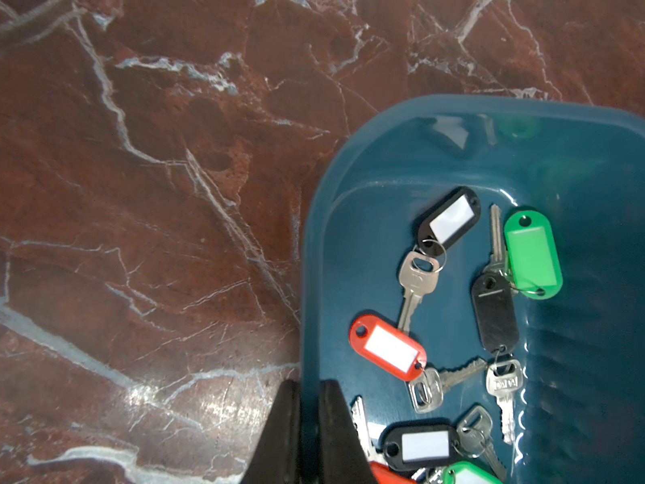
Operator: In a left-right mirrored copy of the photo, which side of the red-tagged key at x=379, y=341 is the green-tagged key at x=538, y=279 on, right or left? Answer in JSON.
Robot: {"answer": "left"}
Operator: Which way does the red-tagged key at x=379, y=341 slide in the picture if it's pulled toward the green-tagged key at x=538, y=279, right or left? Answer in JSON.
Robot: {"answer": "right"}
